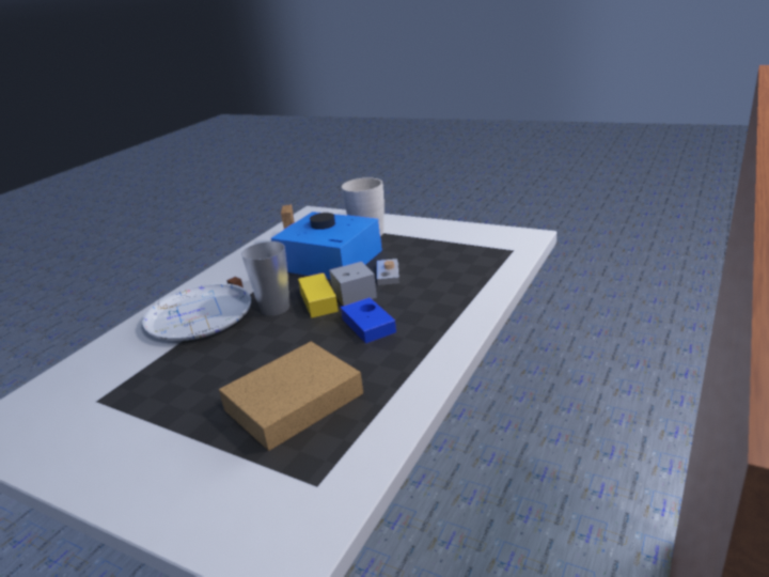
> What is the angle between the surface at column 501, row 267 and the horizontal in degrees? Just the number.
2
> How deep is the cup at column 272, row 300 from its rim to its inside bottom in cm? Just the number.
11.2
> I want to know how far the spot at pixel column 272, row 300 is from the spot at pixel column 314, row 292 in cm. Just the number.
7.4
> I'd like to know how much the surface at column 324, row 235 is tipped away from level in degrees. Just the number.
1
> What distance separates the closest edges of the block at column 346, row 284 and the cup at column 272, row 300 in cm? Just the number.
7.8
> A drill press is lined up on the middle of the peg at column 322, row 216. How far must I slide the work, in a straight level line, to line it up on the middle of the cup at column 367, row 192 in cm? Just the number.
13.3
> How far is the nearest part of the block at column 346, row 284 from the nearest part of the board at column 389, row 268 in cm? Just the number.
2.0
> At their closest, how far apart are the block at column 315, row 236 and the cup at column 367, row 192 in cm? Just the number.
2.9
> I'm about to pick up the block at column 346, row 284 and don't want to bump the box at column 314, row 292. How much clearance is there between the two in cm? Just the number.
0.8
